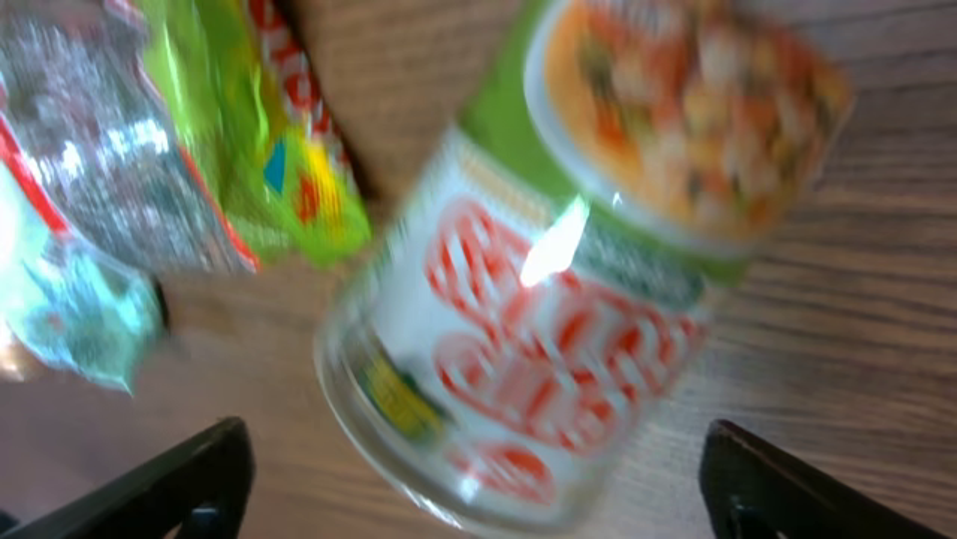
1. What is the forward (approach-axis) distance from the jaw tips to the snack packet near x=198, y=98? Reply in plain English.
The remaining forward travel before the fingers are even with the snack packet near x=198, y=98 is 3.5 inches.
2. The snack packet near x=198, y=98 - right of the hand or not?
No.
